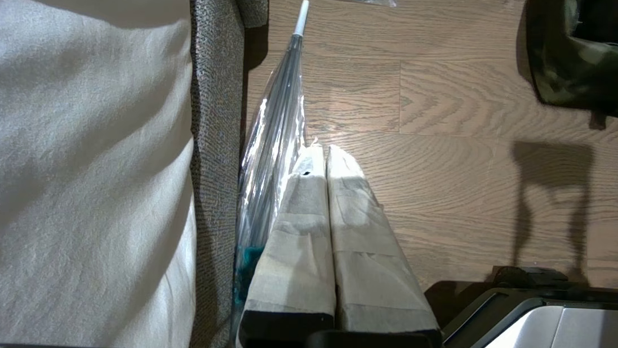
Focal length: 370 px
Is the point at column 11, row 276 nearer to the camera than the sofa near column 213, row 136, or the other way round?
the point at column 11, row 276

